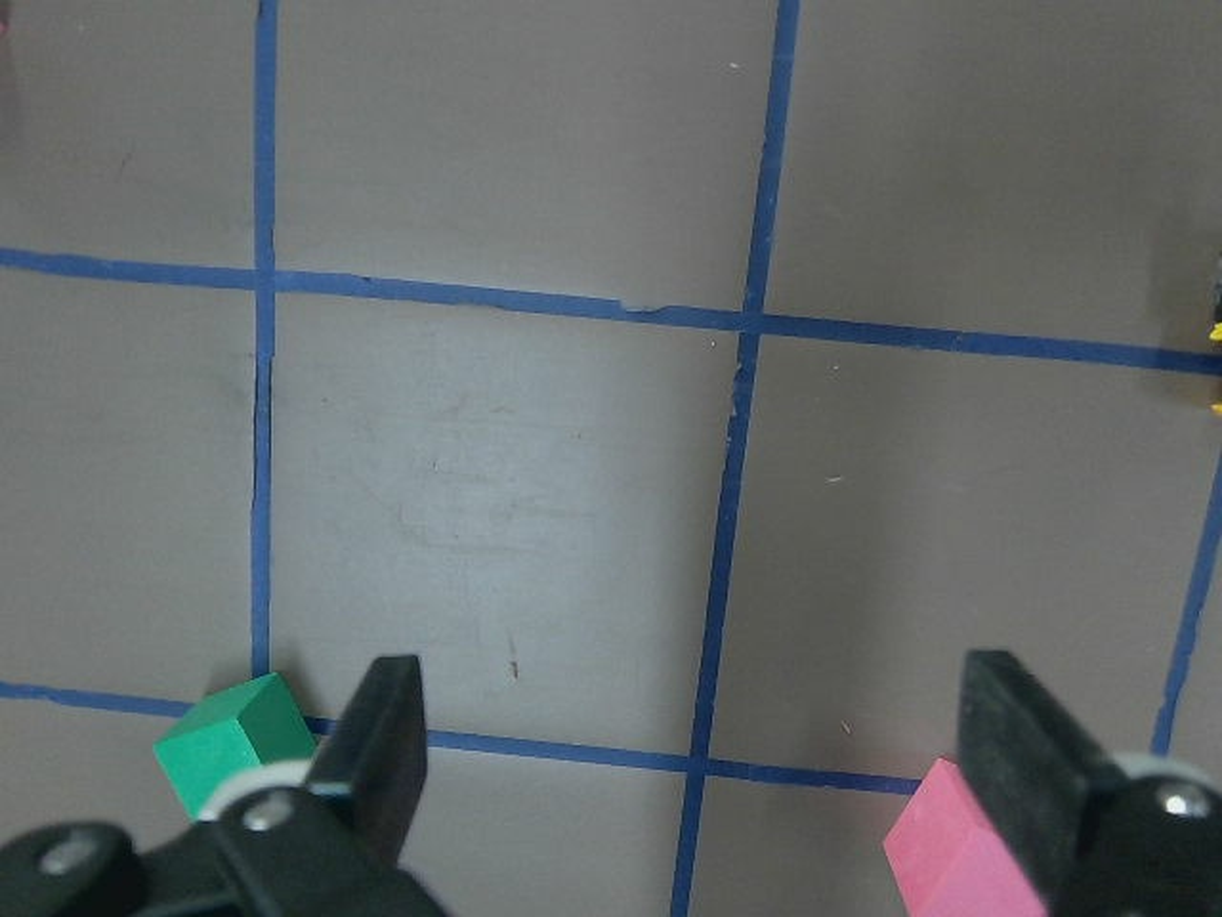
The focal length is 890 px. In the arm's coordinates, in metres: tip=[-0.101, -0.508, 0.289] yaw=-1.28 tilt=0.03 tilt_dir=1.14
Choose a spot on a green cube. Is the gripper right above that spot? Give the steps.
Green cube: pixel (243, 726)
Going straight down, the gripper lands at: (678, 428)
Offset right in the picture ≈ -0.208 m
Offset up in the picture ≈ -0.133 m
Picture right, in the arm's axes = (cos(yaw), sin(yaw)) = (cos(-1.28), sin(-1.28)) = (0.287, -0.958)
Picture up, in the arm's axes = (-sin(yaw), cos(yaw)) = (0.958, 0.287)
Move = offset right × picture right + offset up × picture up = -0.208 × (0.287, -0.958) + (-0.133) × (0.958, 0.287) = (-0.187, 0.161) m
Goal = tip + move = (-0.101, -0.508) + (-0.187, 0.161) = (-0.288, -0.347) m
Length of the move = √((-0.187)² + 0.161²) = 0.247 m
Lined up (within 0.02 m)? 0.247 ≥ 0.02, so no
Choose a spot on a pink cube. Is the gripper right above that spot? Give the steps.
Pink cube: pixel (957, 870)
Going straight down, the gripper lands at: (678, 428)
Offset right in the picture ≈ 0.123 m
Offset up in the picture ≈ -0.195 m
Picture right, in the arm's axes = (cos(yaw), sin(yaw)) = (cos(-1.28), sin(-1.28)) = (0.287, -0.958)
Picture up, in the arm's axes = (-sin(yaw), cos(yaw)) = (0.958, 0.287)
Move = offset right × picture right + offset up × picture up = 0.123 × (0.287, -0.958) + (-0.195) × (0.958, 0.287) = (-0.152, -0.174) m
Goal = tip + move = (-0.101, -0.508) + (-0.152, -0.174) = (-0.253, -0.682) m
Length of the move = √((-0.152)² + (-0.174)²) = 0.231 m
Lined up (within 0.02 m)? 0.231 ≥ 0.02, so no
